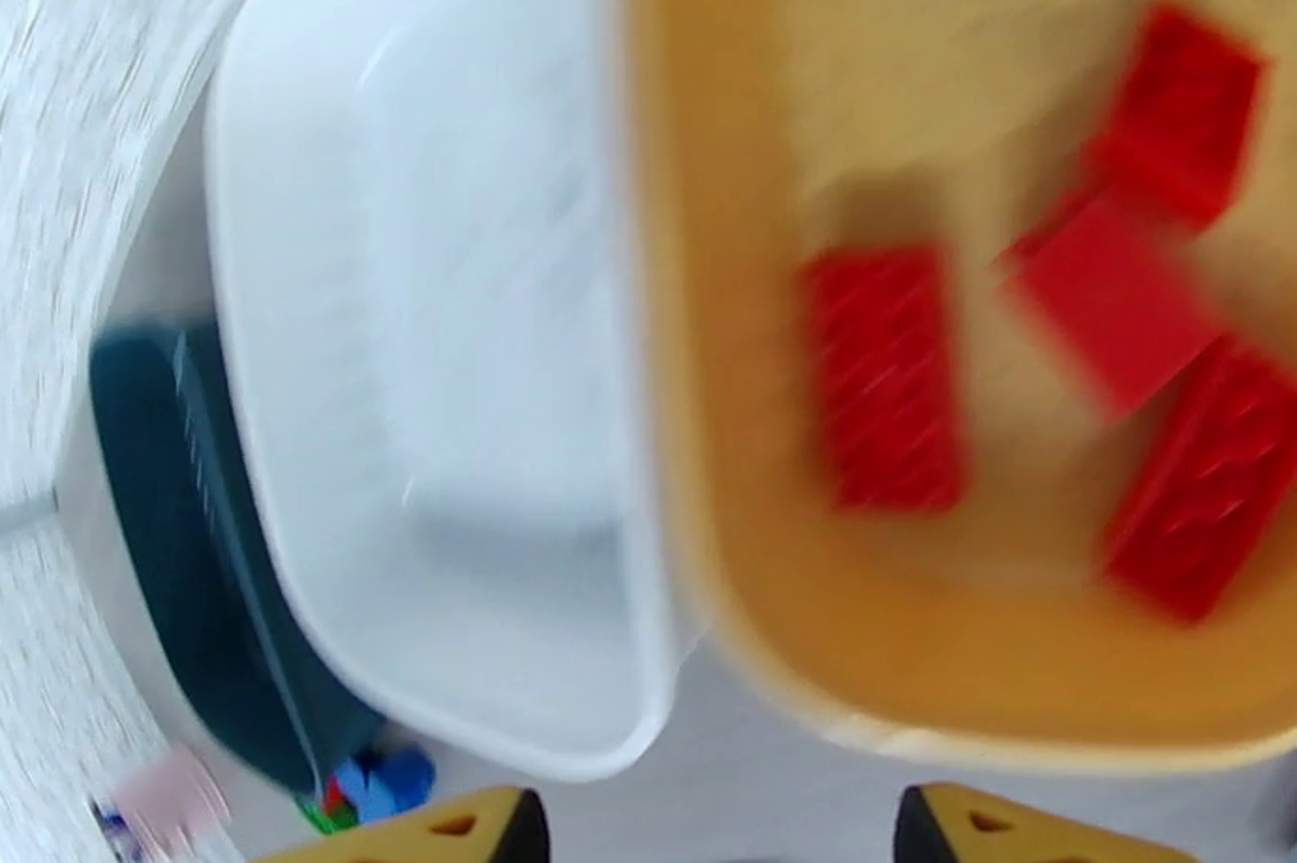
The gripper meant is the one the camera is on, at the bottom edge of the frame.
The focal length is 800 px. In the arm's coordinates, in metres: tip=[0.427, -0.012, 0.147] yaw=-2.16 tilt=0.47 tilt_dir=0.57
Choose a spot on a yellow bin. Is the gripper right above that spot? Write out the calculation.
Yellow bin: at (702, 327)
Going straight down, the gripper lands at: (939, 512)
Offset right in the image ≈ -0.043 m
Offset up in the image ≈ 0.048 m
Image right, in the arm's axes = (cos(yaw), sin(yaw)) = (cos(-2.16), sin(-2.16)) = (-0.556, -0.831)
Image up, in the arm's axes = (-sin(yaw), cos(yaw)) = (0.831, -0.556)
Move = offset right × image right + offset up × image up = -0.043 × (-0.556, -0.831) + 0.048 × (0.831, -0.556) = (0.064, 0.009) m
Goal = tip + move = (0.427, -0.012) + (0.064, 0.009) = (0.491, -0.003) m
Distance to move = √(0.064² + 0.009²) = 0.065 m
Lined up (within 0.02 m)? 0.065 ≥ 0.02, so no
